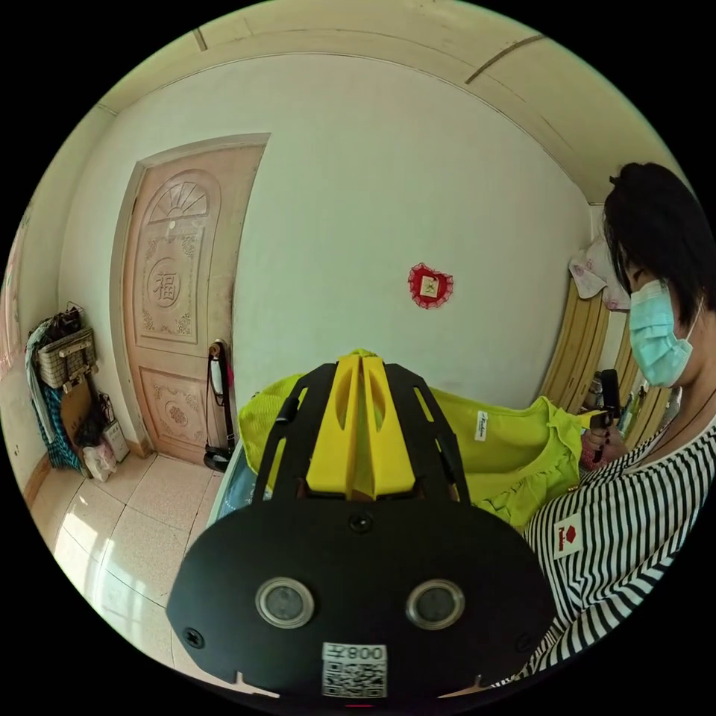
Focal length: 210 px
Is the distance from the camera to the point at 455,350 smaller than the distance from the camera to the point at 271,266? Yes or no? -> no
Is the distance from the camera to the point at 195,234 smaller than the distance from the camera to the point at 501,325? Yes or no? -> yes
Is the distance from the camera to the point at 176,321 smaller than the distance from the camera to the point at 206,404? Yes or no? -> yes
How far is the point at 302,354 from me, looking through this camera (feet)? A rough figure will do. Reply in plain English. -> Depth: 4 ft.
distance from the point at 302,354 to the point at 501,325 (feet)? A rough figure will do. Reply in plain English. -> About 5 ft, straight-line.
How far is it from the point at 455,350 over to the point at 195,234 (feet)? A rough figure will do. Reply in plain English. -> About 6 ft apart.
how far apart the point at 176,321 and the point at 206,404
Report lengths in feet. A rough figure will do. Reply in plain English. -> Just about 2 ft.
